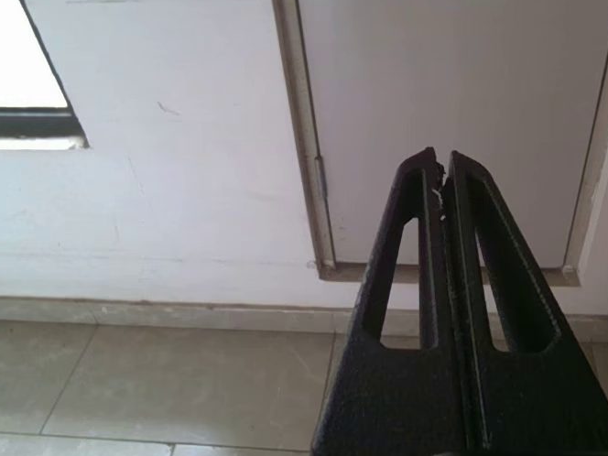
closer one? the spot at (x=336, y=105) / the spot at (x=291, y=254)
The spot at (x=336, y=105)
Please tell me whether the spot at (x=520, y=126) or the spot at (x=42, y=263) is farther from the camera.
The spot at (x=42, y=263)
The spot at (x=474, y=71) and the spot at (x=55, y=169): which one is nearer to the camera?
The spot at (x=474, y=71)
is the spot at (x=152, y=184) further away than 0.92m from cam
Yes
